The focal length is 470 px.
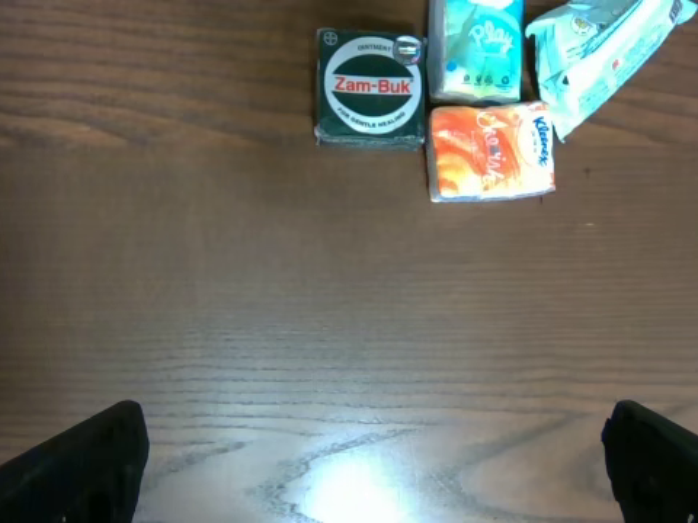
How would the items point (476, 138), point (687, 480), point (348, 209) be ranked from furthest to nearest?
point (348, 209)
point (476, 138)
point (687, 480)

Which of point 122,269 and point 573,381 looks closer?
point 122,269

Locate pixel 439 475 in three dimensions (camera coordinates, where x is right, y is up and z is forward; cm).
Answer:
(5.9, -14.0, 30.3)

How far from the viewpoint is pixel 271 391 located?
294 mm

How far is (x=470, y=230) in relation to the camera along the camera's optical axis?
11.83 inches

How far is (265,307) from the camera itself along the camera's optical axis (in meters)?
0.292

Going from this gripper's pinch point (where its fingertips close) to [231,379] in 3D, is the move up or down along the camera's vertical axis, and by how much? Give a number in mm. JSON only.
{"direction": "down", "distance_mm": 38}

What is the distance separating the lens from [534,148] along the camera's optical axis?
27.0 cm

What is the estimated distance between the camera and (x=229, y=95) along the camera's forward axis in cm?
28.7

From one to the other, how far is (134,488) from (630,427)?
9.5 centimetres

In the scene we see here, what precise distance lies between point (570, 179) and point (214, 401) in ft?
0.881

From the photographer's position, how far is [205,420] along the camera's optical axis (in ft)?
0.957

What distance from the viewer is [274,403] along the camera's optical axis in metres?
0.294

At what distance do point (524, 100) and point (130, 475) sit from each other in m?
0.293

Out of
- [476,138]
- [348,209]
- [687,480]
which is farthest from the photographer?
[348,209]

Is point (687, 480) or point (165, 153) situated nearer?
point (687, 480)

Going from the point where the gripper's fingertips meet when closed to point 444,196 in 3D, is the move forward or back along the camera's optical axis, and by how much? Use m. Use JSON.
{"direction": "forward", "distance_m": 0.180}

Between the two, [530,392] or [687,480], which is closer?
[687,480]

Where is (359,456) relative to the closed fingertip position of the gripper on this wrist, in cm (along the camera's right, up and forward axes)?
(0.3, -9.0, 20.4)

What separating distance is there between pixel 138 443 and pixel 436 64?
0.819 ft

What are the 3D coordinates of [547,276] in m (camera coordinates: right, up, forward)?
(0.131, -0.010, 0.305)

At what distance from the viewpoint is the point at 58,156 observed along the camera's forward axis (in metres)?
0.281

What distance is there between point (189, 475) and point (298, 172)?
19.7cm

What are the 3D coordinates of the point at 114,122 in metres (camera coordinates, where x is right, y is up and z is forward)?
(-0.138, 0.082, 0.283)

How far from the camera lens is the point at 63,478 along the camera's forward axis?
74mm

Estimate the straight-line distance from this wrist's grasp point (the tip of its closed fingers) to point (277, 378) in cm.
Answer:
20.8

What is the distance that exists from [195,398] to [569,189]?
27.3 cm
